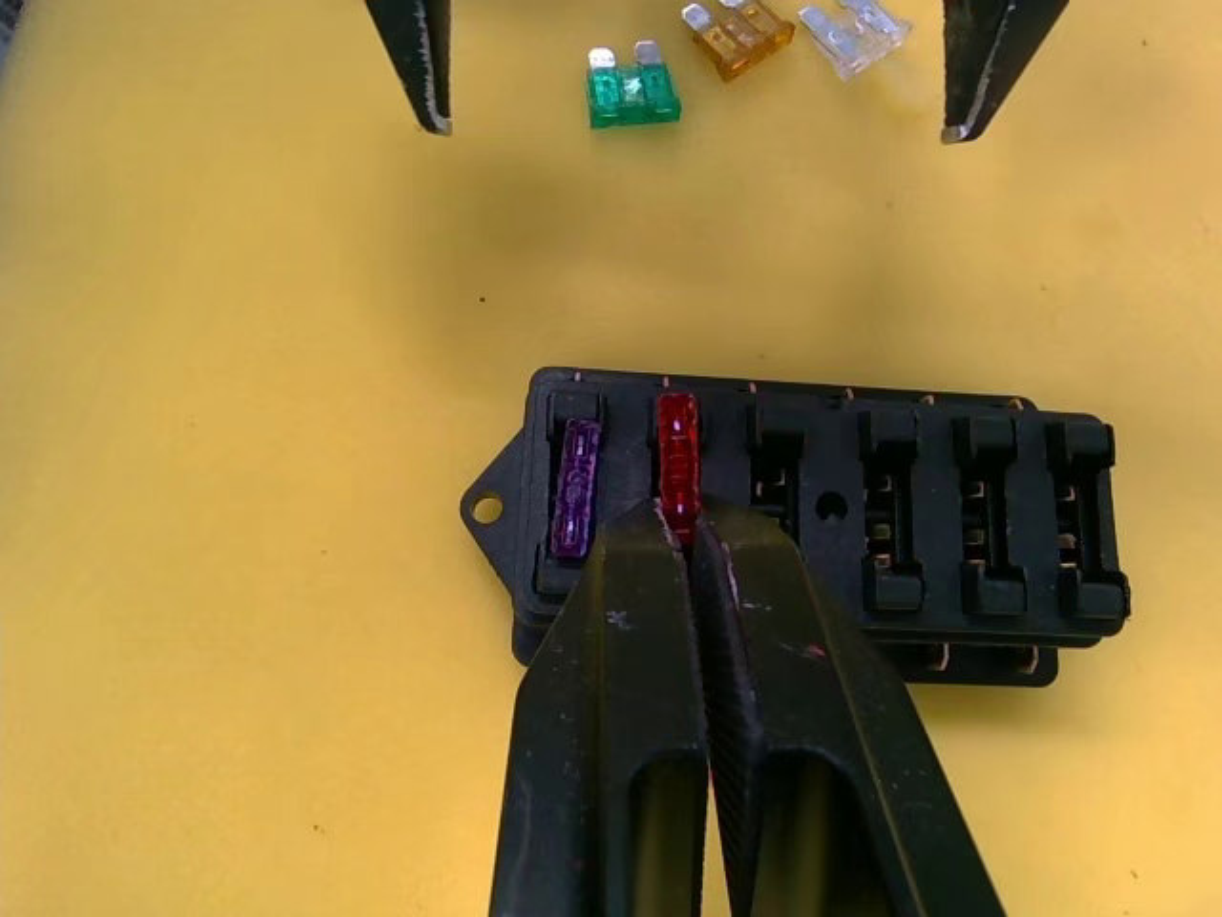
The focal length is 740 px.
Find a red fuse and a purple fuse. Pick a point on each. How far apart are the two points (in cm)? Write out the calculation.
Red fuse: pixel (678, 455), depth ≈ 10.4 cm
Purple fuse: pixel (575, 488), depth ≈ 10.6 cm
Difference in the image plane ≈ 1.5 cm
Depth difference = 10.6 − 10.4 = 0.2 cm
Straight-line distance = √(difference in the image plane² + depth difference²) = √(1.5² + 0.2²) = 1.5 cm
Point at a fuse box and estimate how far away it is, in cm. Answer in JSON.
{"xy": [820, 528], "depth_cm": 10.9}
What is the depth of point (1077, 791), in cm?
12.1
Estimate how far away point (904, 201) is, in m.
0.145
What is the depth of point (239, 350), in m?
0.130
